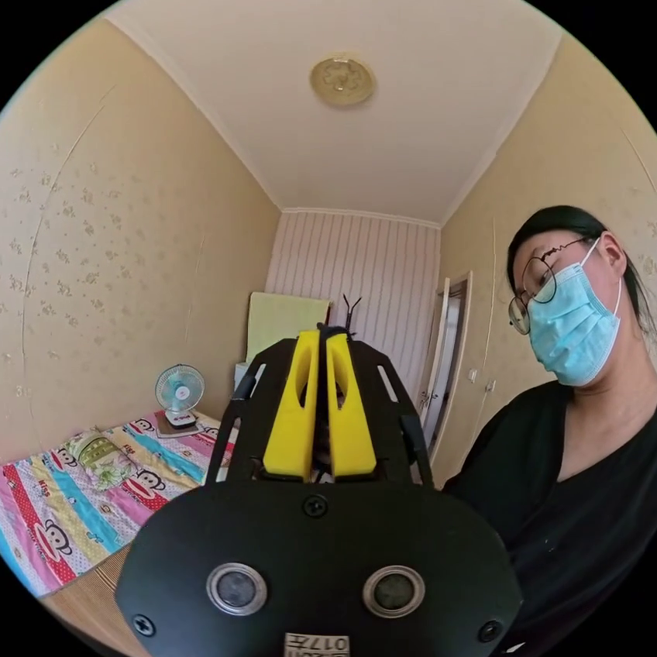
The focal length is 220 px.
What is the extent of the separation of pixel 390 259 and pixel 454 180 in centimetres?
123.1

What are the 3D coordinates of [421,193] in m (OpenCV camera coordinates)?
(1.045, -1.530, 2.084)

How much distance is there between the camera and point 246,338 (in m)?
2.61

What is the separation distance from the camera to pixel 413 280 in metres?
2.60

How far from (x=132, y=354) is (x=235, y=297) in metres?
1.30

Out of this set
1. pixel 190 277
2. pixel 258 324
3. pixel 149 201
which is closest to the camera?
pixel 149 201

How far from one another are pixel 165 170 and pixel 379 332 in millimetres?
2621

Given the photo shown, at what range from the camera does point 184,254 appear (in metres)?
1.44

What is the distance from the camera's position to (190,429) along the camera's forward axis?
1260mm

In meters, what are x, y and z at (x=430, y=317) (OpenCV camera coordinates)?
(1.262, -0.145, 2.548)

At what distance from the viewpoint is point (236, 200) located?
1.90 m

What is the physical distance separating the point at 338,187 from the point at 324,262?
957 millimetres

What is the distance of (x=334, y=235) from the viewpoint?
2779mm

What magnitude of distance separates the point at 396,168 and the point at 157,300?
2378 mm

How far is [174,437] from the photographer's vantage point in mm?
1119

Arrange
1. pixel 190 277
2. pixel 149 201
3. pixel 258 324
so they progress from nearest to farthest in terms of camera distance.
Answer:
pixel 149 201 → pixel 190 277 → pixel 258 324

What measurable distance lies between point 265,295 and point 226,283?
1.742 feet

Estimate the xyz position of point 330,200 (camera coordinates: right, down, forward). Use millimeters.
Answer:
(30, -1644, 2545)

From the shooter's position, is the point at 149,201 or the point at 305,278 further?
the point at 305,278

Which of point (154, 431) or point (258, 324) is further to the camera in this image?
point (258, 324)

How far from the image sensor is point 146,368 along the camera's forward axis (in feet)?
4.01

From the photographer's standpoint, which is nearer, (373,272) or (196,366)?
(196,366)

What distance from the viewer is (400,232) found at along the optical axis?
2.65m
